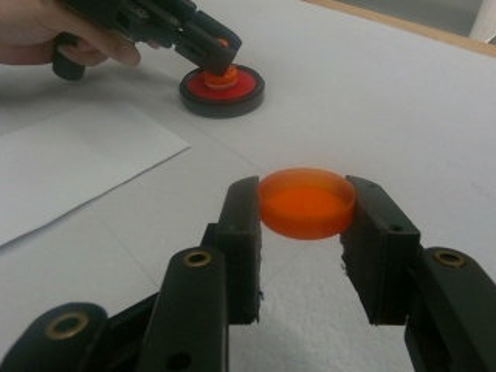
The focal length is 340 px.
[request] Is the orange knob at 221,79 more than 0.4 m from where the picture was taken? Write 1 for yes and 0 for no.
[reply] 0
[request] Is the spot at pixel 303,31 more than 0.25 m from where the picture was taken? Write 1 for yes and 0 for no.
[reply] 1
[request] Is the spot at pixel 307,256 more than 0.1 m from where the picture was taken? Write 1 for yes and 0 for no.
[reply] 1
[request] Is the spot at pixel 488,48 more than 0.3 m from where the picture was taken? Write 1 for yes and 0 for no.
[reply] 1
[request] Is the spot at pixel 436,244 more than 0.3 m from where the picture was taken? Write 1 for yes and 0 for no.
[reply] 0
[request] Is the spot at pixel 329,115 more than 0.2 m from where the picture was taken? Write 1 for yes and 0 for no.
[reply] 1
